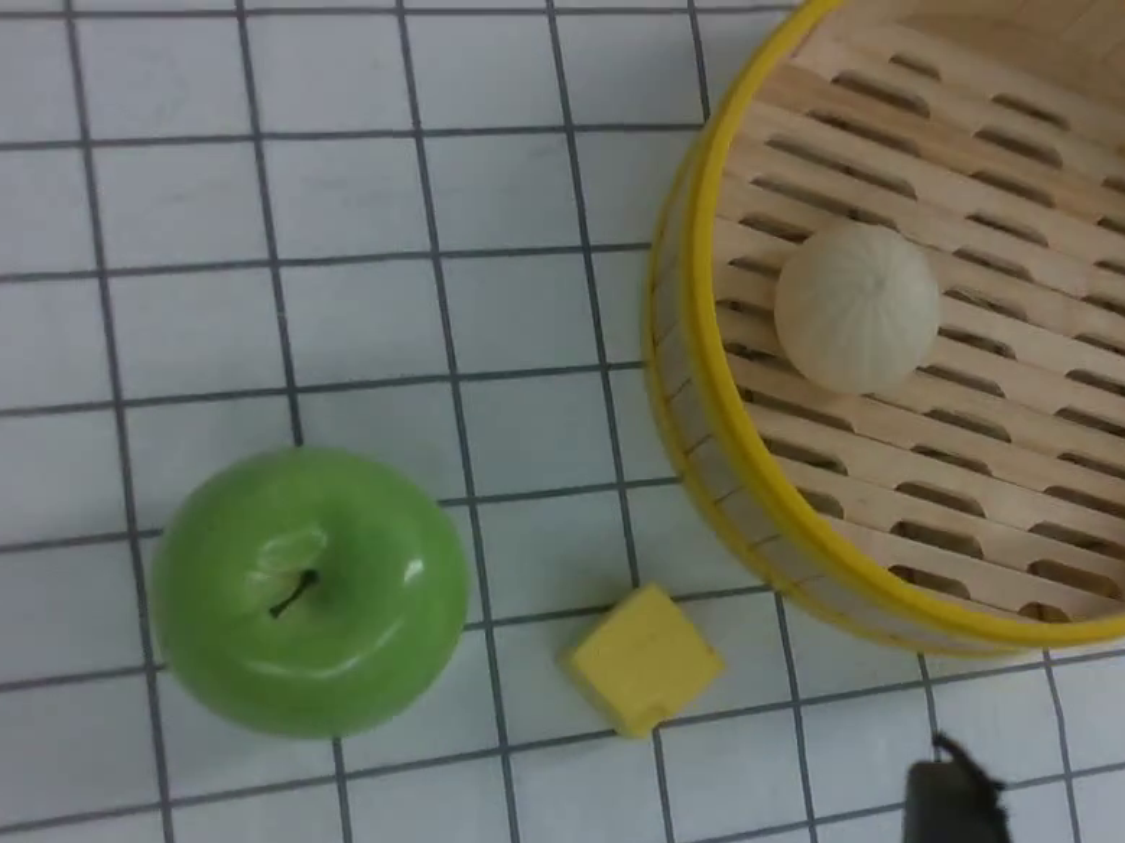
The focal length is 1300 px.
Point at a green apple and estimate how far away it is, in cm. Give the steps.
Position in the image: (312, 575)
Edge pixels: (309, 448), (309, 736)
Apparent size = 736 − 448 = 288 px
True size ≈ 7.4 cm
Distance from the camera = focal length × true size / apparent size = 1300 × 7.4 / 288 = 33.4 cm
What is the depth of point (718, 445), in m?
0.38
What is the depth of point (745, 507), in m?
0.39
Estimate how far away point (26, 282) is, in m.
0.38
